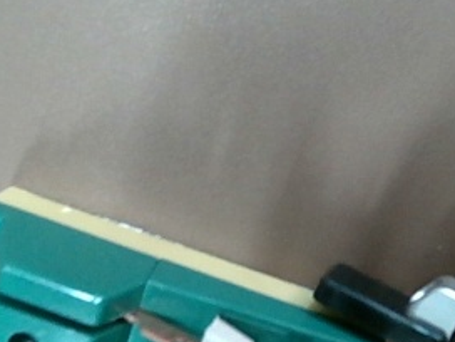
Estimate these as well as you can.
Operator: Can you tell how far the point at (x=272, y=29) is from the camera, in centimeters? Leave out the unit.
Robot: 18.2
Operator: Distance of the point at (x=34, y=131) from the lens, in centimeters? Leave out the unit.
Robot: 19.4
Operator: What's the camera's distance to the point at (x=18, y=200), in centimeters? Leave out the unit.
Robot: 19.0
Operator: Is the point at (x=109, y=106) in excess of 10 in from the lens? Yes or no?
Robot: No.
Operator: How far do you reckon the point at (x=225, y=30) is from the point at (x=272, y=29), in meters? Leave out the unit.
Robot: 0.013
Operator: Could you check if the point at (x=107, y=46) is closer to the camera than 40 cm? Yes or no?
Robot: Yes.
